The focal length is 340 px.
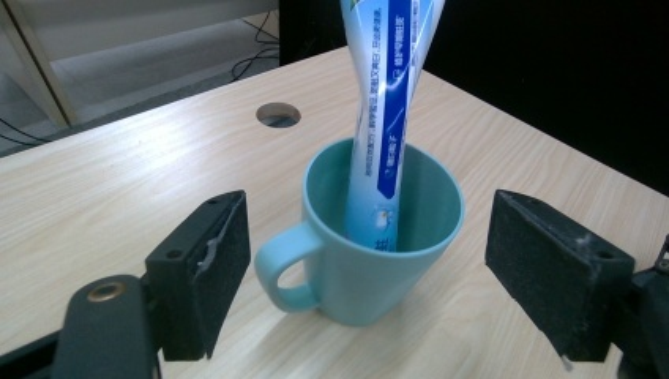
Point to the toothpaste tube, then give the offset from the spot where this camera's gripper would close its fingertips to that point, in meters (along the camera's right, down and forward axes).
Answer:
(387, 119), offset (0.015, -0.040, 0.051)

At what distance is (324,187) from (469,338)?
14.6 cm

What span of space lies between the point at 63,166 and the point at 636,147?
0.934m

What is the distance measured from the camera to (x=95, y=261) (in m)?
0.235

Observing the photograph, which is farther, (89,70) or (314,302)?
(89,70)

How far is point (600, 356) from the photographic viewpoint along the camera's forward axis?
68 mm

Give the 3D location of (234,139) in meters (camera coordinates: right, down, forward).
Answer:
(-0.100, -0.050, 0.345)

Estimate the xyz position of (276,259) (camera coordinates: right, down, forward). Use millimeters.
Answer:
(-26, 33, 158)

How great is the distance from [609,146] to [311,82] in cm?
67.0

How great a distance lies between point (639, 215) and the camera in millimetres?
350

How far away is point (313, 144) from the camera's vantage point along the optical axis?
35.7 cm

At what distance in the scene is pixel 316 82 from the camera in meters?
0.446

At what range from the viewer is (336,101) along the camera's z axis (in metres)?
0.423

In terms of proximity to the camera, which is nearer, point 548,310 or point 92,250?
point 548,310

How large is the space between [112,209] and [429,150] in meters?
0.306

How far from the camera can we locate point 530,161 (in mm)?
389

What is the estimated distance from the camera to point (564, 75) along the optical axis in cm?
70.7

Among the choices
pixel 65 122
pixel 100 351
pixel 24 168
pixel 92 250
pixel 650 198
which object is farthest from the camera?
pixel 65 122

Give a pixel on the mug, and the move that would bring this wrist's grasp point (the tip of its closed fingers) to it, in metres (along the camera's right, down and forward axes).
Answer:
(379,269), offset (0.011, 0.031, 0.048)
